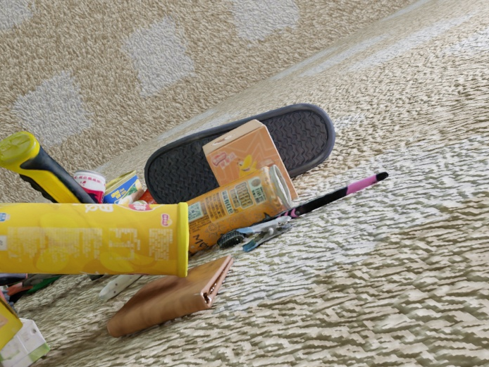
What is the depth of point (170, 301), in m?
0.607
